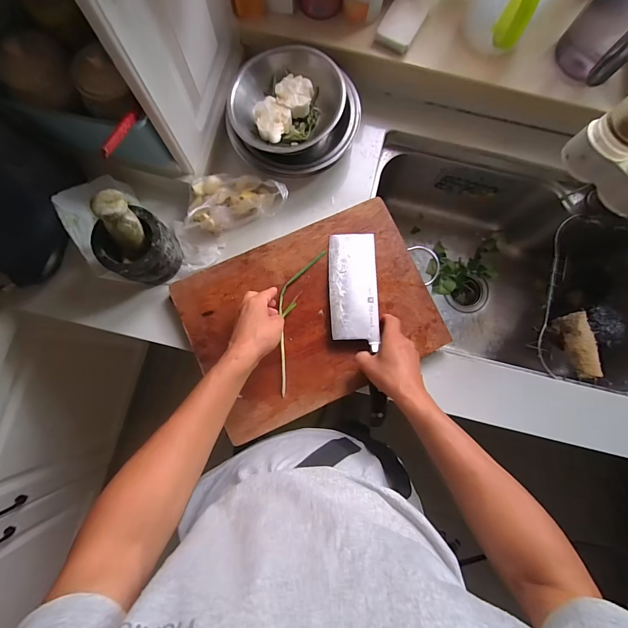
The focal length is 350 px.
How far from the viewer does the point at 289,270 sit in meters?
0.589

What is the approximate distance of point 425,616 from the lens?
0.683 ft

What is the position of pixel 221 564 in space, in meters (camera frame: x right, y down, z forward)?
(-0.067, 0.183, 0.254)

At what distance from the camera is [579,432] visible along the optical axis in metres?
0.614

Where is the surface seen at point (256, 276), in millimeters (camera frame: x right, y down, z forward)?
(-97, -63, 584)

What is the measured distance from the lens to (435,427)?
0.418 metres

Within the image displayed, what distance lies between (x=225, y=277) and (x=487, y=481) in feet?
1.504

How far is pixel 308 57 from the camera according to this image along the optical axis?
0.539 meters

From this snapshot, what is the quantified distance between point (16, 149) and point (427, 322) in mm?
712

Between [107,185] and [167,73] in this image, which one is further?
[107,185]

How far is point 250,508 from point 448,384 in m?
0.397

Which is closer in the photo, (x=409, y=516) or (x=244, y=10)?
(x=409, y=516)

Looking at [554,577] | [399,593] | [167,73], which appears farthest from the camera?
[167,73]

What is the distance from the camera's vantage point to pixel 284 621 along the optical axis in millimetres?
205

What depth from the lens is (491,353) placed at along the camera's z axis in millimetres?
831

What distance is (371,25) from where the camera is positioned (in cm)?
59.1

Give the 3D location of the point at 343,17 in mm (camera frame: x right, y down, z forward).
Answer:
(50, -509, 598)

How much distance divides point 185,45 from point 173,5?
5.2 centimetres

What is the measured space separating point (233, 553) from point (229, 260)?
0.428 meters

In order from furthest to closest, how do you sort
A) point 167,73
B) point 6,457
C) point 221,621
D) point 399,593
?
point 6,457, point 167,73, point 399,593, point 221,621

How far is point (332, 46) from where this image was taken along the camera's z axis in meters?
0.595

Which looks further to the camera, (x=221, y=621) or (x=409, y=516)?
(x=409, y=516)

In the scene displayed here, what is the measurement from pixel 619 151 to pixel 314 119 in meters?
0.422
